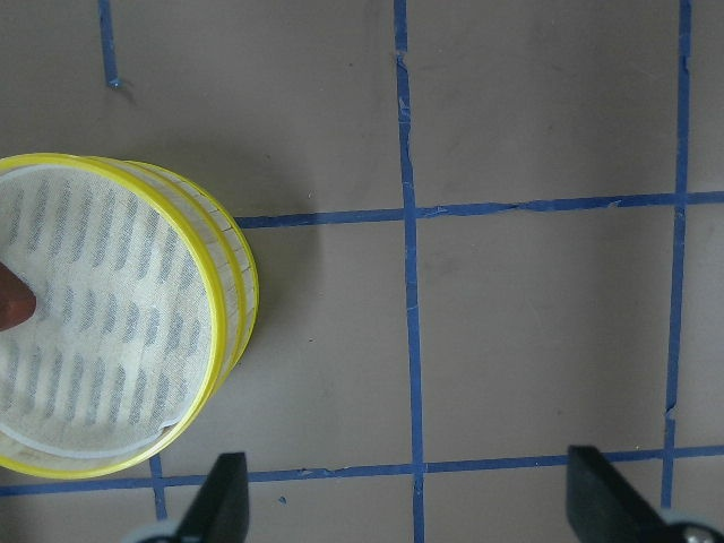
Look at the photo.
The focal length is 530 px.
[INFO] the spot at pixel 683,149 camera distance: 449 mm.
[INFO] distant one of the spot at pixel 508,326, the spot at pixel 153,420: The spot at pixel 508,326.
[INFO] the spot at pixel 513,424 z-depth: 487 mm.
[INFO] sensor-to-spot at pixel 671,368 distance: 480 mm.
